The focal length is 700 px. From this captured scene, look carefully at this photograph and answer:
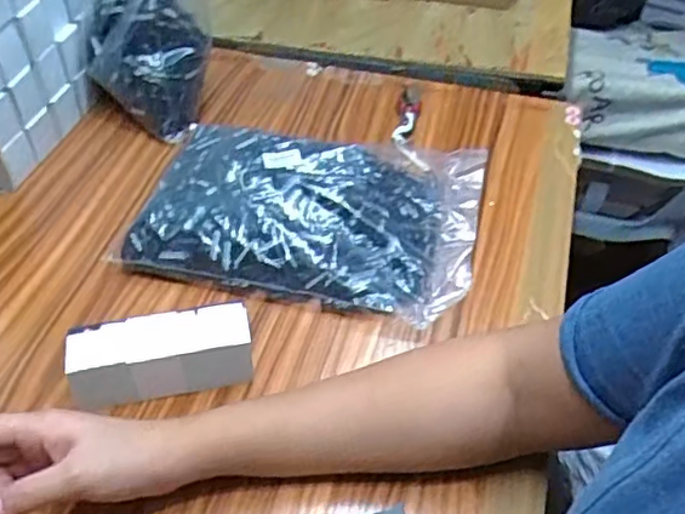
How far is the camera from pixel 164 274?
0.573m

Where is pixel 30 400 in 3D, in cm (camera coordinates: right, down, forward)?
(-22.5, 10.4, 50.7)

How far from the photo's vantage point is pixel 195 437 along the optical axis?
0.419 metres

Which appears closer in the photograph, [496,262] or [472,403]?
[472,403]

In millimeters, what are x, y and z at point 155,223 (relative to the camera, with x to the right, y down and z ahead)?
(-150, -27, 566)

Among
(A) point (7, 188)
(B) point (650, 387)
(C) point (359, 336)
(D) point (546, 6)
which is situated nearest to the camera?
(B) point (650, 387)

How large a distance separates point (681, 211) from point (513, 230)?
816 millimetres

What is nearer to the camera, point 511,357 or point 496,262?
point 511,357

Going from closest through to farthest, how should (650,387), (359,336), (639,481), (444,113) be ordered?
(639,481) < (650,387) < (359,336) < (444,113)

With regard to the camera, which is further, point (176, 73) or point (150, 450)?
point (176, 73)

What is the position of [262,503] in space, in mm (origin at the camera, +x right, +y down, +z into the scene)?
(-51, 157, 449)

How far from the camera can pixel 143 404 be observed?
49.5cm

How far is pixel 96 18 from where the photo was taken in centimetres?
70.1

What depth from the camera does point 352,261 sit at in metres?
0.560

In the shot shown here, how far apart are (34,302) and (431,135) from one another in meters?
0.410

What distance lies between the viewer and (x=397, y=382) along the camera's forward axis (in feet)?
1.432

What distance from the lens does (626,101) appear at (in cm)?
106.9

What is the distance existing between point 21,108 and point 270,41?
1.000ft

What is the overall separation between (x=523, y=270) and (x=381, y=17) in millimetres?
439

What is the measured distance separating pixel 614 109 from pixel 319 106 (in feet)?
1.768

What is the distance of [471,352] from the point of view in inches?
17.30

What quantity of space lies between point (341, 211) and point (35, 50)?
1.088 ft

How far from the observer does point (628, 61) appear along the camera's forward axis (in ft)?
3.973
